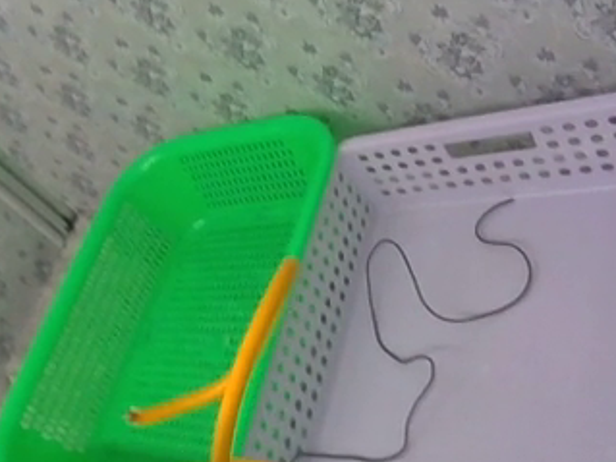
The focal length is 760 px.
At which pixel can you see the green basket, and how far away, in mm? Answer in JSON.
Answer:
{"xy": [168, 252], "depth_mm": 790}

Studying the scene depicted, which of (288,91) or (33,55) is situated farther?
(33,55)

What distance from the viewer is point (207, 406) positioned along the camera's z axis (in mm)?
649

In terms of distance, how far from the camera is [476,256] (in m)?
0.610

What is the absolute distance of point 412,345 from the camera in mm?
592

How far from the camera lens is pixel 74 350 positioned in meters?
0.687

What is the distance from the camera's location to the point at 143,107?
0.767 meters

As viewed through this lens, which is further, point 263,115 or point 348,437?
point 263,115

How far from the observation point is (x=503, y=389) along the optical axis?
537 millimetres

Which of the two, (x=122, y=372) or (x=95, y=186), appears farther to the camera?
(x=95, y=186)

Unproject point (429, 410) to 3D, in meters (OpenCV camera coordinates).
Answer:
(0.084, 0.127, 0.553)

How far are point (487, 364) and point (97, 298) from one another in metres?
0.368

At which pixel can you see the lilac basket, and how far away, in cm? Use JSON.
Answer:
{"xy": [499, 136], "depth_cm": 58.3}

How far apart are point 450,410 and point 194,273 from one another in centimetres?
31.8

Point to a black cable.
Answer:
(431, 374)

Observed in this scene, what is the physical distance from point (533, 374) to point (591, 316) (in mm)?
55

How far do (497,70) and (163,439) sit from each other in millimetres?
416

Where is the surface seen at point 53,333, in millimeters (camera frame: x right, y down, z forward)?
(-235, 95, 674)

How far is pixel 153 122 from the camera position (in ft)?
2.572

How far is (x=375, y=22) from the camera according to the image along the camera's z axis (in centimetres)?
60.3
